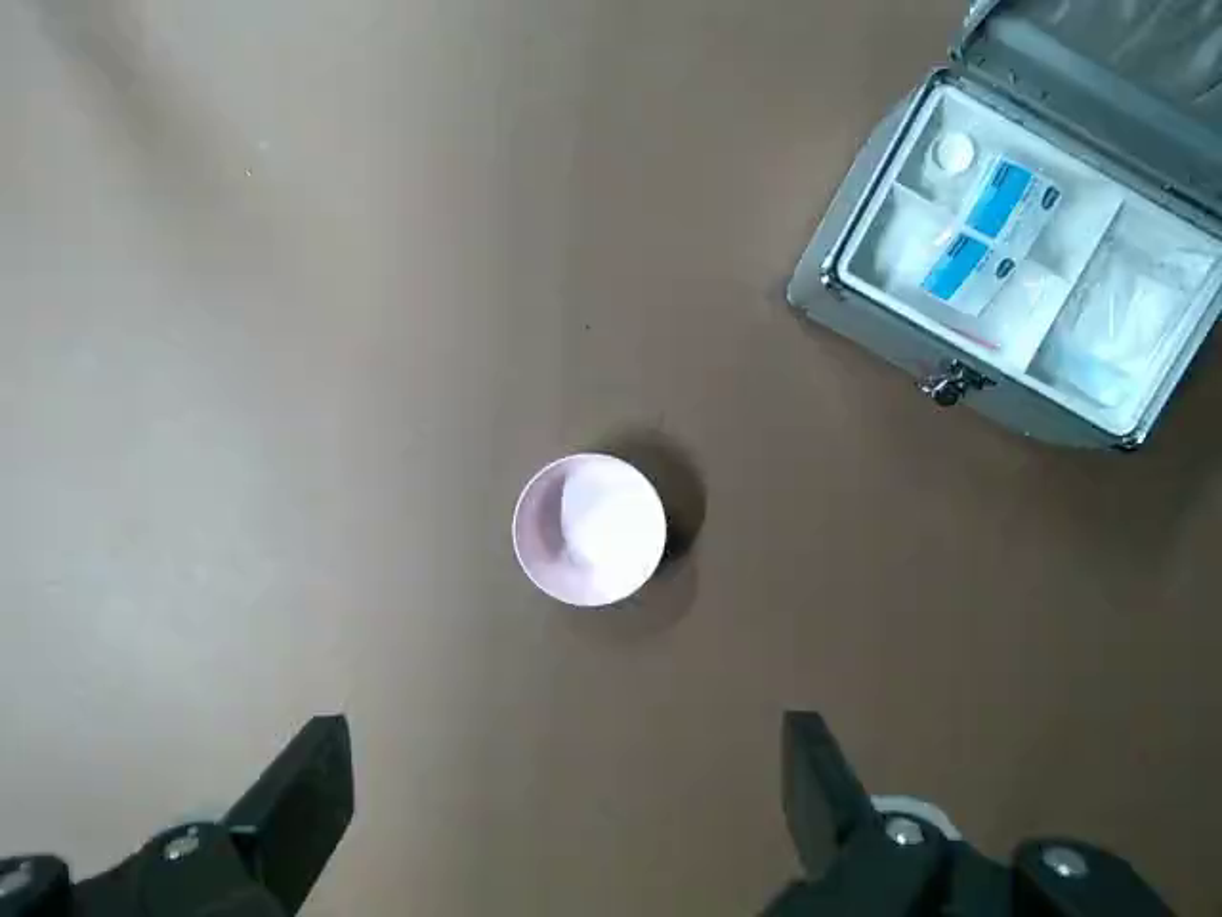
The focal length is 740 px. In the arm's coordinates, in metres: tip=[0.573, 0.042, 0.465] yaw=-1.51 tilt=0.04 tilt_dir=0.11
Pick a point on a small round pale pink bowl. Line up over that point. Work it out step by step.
Small round pale pink bowl: pixel (583, 581)
Spot straight below the gripper: (606, 488)
Offset right in the picture ≈ -0.020 m
Offset up in the picture ≈ -0.074 m
Picture right, in the arm's axes = (cos(yaw), sin(yaw)) = (cos(-1.51), sin(-1.51)) = (0.061, -0.998)
Picture up, in the arm's axes = (-sin(yaw), cos(yaw)) = (0.998, 0.061)
Move = offset right × picture right + offset up × picture up = -0.020 × (0.061, -0.998) + (-0.074) × (0.998, 0.061) = (-0.075, 0.015) m
Goal = tip + move = (0.573, 0.042) + (-0.075, 0.015) = (0.498, 0.057) m
Distance to move = √((-0.075)² + 0.015²) = 0.076 m
Lined up before moving (within 0.02 m)? 0.076 ≥ 0.02, so no
